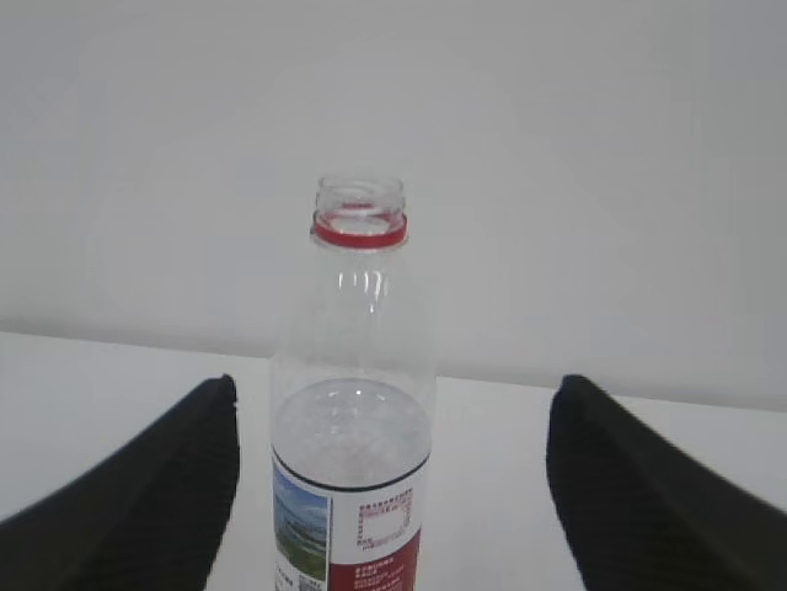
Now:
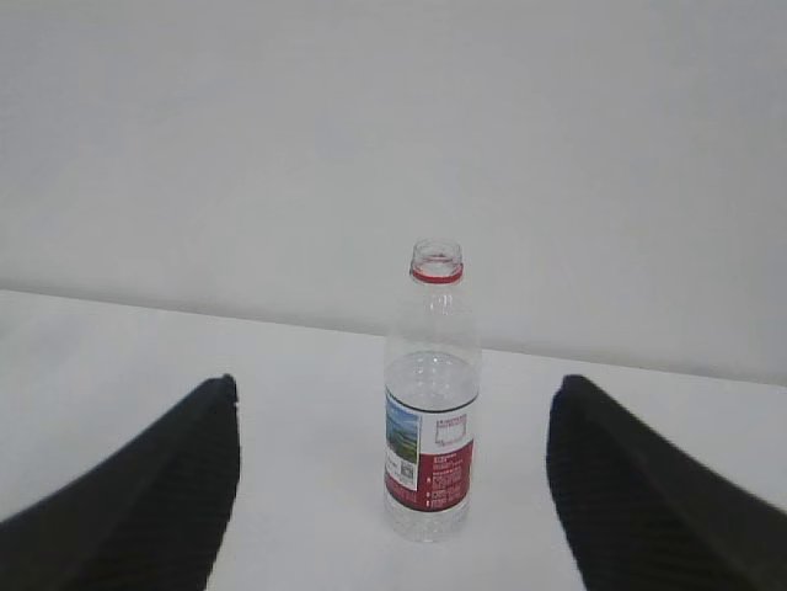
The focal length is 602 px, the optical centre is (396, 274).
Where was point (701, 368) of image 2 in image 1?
[700, 397]
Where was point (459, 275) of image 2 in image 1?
[399, 234]
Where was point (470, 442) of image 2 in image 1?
[415, 535]
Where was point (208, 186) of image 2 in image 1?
[36, 155]
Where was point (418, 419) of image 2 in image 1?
[328, 503]
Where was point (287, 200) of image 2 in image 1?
[150, 174]
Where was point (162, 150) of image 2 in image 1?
out of view
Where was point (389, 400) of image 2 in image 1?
[278, 471]
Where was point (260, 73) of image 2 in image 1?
out of view
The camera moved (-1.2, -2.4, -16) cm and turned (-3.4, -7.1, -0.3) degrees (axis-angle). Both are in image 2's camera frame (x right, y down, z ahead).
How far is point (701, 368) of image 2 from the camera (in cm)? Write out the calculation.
In image 1: (700, 397)
Lens distortion: small
With the camera's turn undone = (700, 397) rotated by (3.4, 7.1, 0.3) degrees = (796, 370)
Parallax in x = 796 - 701 = 95 px
Pixels from centre = 796 - 396 = 400 px
Depth = (focal length × move right - pixels from centre × move ahead) / parallax = (602 × (-1.2) - 400 × (-16)) / 95 = (-722.4 - (-6400)) / 95 = 5677.6 / 95 = 59.8 cm
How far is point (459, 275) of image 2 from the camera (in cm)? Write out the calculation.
In image 1: (399, 234)
Lens distortion: small
With the camera's turn undone = (399, 234) rotated by (3.4, 7.1, 0.3) degrees = (475, 198)
Parallax in y = 198 - 275 = -77 px
Pixels from centre = 198 - 274 = -76 px
Depth = (focal length × move down - pixels from centre × move ahead) / parallax = (602 × (-2.4) - (-76) × (-16)) / (-77) = (-1444.8 - 1216) / (-77) = -2660.8 / (-77) = 34.6 cm
